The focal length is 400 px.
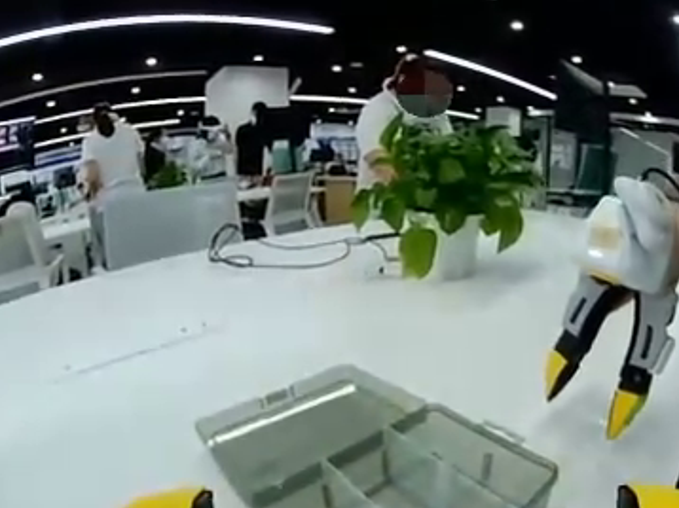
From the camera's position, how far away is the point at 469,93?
5.35 meters

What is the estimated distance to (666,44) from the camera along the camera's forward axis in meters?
3.21

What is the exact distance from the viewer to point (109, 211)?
1.06m

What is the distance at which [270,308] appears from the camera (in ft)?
2.08

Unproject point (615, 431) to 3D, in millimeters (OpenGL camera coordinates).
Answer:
(213, -134, -234)

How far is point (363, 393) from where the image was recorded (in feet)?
1.08

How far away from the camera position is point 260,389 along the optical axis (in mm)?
397

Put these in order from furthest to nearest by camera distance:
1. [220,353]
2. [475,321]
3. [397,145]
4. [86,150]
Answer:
[86,150] > [397,145] > [475,321] > [220,353]

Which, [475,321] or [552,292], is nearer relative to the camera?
[475,321]

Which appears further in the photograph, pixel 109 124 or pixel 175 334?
pixel 109 124

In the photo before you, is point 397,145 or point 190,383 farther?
point 397,145

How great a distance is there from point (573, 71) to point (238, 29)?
4.26 metres

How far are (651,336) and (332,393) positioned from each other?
27.1 cm

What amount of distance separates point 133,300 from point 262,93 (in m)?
5.38

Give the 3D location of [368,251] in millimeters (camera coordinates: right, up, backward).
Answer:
(72, 7, -991)

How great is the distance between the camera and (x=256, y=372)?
1.424ft

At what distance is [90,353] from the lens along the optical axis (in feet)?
1.63

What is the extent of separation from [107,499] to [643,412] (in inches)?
19.54

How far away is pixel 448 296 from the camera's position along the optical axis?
646mm

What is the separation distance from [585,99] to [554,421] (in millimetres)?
1953

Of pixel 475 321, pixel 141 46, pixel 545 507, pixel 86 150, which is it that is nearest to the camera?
pixel 545 507

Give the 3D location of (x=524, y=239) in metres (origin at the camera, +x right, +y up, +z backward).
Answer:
(0.548, 0.055, -1.108)

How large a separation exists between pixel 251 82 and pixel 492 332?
18.805ft
